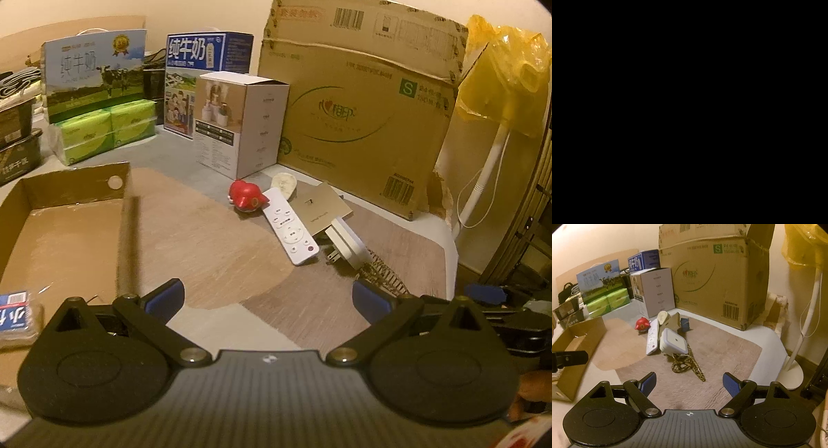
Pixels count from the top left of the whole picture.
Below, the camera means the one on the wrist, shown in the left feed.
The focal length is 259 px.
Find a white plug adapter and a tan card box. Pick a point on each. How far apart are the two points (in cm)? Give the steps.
White plug adapter: at (349, 246), depth ≈ 29.4 cm
Tan card box: at (320, 208), depth ≈ 37.1 cm
Offset across the image ≈ 5.2 cm
Depth offset = 37.1 − 29.4 = 7.7 cm
Distance = √(offset across the image² + depth offset²) = √(5.2² + 7.7²) = 9.3 cm
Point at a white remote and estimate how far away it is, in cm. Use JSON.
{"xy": [290, 225], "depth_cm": 35.7}
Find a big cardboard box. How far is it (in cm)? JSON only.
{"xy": [362, 103], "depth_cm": 40.3}
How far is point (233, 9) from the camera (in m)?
1.009
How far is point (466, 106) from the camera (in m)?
0.591
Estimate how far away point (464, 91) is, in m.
0.578
